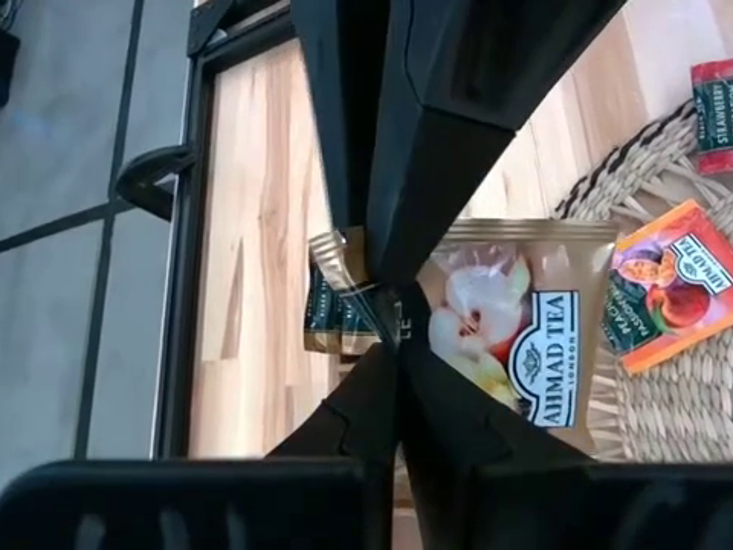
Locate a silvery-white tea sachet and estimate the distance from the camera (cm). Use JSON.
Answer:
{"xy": [519, 327], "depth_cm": 11.4}

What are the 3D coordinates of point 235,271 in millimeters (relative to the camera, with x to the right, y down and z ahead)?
(-111, -3, 419)

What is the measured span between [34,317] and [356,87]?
2427 millimetres

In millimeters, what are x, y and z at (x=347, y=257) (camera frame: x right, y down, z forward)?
(-4, -3, 98)

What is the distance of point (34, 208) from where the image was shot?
228.9 centimetres

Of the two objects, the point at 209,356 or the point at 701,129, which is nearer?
the point at 701,129

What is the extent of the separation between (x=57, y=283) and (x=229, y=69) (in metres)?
1.948

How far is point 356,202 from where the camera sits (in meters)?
0.098

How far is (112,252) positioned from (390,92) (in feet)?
6.822

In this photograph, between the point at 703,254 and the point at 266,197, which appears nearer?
the point at 703,254

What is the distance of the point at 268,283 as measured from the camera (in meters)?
0.399

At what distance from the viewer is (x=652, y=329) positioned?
0.256 m

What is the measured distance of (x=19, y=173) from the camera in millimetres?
2459

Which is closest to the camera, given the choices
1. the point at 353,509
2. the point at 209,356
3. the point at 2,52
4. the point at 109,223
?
the point at 353,509

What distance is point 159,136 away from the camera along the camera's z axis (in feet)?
6.441

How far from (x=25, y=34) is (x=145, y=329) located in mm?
2396

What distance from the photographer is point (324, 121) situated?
97mm

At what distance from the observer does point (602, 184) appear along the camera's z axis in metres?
0.293
